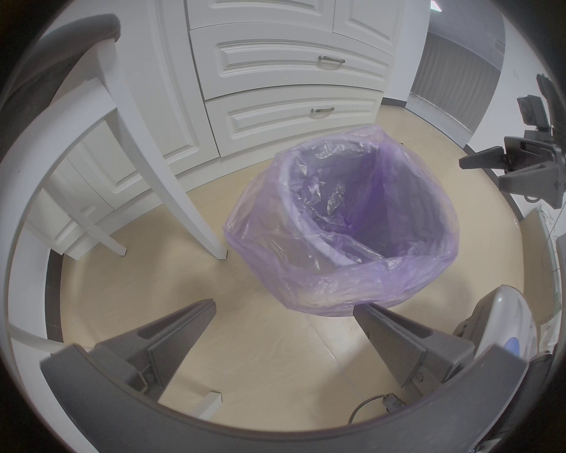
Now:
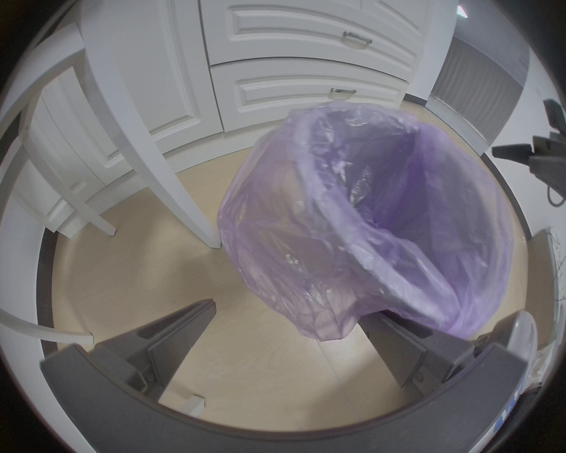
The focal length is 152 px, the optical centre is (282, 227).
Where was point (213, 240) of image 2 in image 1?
[220, 251]
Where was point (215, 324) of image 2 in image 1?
[227, 324]
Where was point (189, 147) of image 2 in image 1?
[190, 172]
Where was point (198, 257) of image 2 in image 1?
[207, 268]
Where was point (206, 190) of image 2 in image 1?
[209, 209]
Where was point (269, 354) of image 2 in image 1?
[276, 345]
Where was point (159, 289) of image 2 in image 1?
[173, 298]
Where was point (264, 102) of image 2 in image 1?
[254, 129]
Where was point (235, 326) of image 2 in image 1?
[244, 323]
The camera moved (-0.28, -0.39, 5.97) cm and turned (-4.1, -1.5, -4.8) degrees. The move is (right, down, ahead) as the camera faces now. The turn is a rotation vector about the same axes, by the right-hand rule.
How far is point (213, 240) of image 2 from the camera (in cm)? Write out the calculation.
Same point in image 1: (220, 251)
Lens distortion: small
Without the rotation = (220, 251) rotated by (4.1, 1.5, 4.8) degrees = (224, 235)
Disparity in x = 224 - 213 = 11 px
Pixels from centre = 224 - 282 = -58 px
Depth = (focal length * move right - pixels from centre * move ahead) / disparity = (152 * (-0.28) - (-58) * 5.97) / 11 = (-42.56 - (-346.26)) / 11 = 303.7 / 11 = 27.6 cm
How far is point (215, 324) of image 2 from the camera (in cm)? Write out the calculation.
Same point in image 1: (227, 324)
Lens distortion: too large to triangulate
Estimated depth ≈ 23.9 cm
